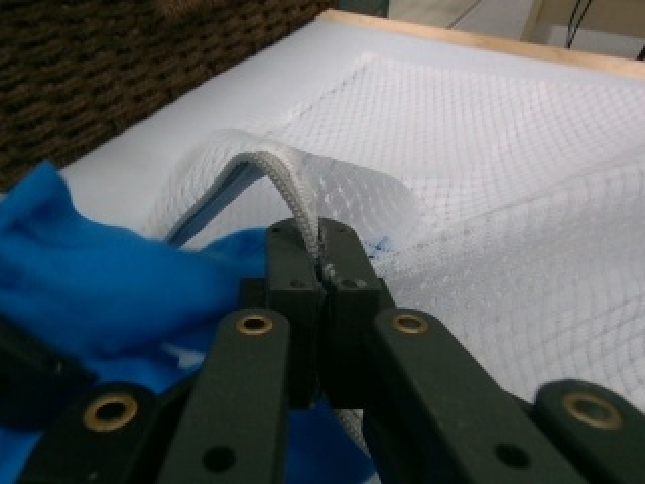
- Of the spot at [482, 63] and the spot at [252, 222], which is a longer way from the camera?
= spot at [482, 63]
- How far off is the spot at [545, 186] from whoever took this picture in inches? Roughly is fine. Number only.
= 10
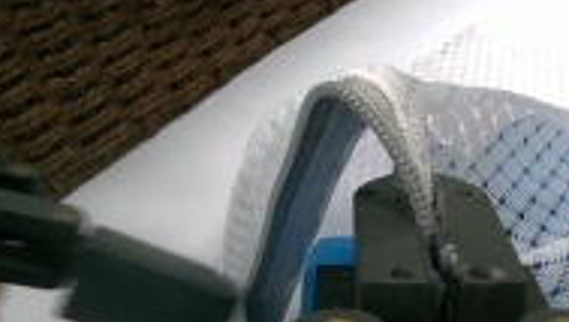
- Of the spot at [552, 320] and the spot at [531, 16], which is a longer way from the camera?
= spot at [531, 16]
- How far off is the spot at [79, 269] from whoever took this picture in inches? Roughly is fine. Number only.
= 6
